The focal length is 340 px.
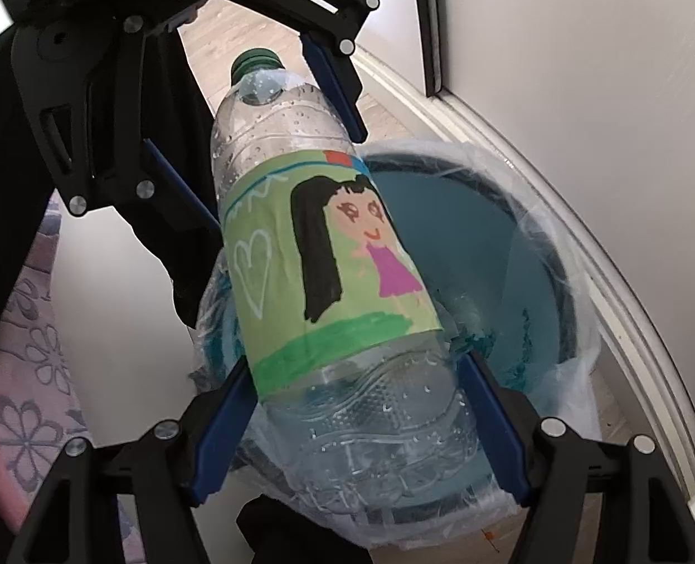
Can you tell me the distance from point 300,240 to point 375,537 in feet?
0.39

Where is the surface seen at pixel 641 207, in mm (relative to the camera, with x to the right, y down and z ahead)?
(299, -76, 251)

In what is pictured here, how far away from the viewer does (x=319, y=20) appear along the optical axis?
0.402 ft

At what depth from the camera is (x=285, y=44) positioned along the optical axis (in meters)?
0.90

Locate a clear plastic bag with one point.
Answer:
[568,380]

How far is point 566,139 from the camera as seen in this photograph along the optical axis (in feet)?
1.02

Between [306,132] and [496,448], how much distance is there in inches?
4.79

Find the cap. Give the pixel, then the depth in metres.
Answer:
[254, 60], 0.164 metres

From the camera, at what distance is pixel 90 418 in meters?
0.26

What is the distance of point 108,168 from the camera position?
4.35 inches

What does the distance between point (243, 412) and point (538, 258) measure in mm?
177

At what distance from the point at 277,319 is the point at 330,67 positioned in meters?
0.12

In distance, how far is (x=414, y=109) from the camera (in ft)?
1.79

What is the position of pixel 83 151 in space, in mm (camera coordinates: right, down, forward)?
(-106, -52, 100)

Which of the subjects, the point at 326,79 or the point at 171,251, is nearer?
the point at 326,79

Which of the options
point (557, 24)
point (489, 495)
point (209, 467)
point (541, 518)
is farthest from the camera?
point (557, 24)

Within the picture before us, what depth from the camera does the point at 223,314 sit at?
25.5 cm

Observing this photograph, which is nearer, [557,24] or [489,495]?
[489,495]

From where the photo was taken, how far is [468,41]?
1.165 feet
